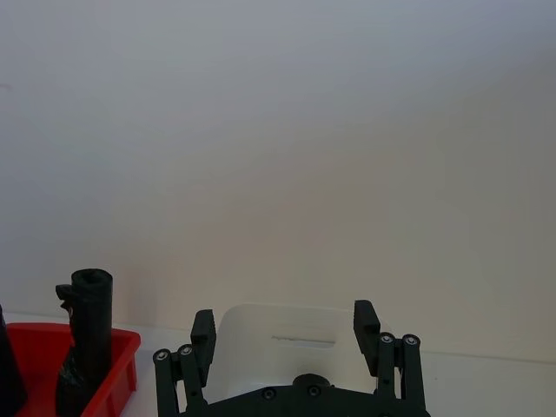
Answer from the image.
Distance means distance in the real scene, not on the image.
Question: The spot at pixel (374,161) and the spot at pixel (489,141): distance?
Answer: about 0.132 m

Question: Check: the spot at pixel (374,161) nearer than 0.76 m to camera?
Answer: yes

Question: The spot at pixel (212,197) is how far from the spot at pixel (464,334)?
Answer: about 0.410 m

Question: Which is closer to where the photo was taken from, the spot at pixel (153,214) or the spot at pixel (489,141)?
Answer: the spot at pixel (489,141)

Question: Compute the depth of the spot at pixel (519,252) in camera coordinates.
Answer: about 0.440 m

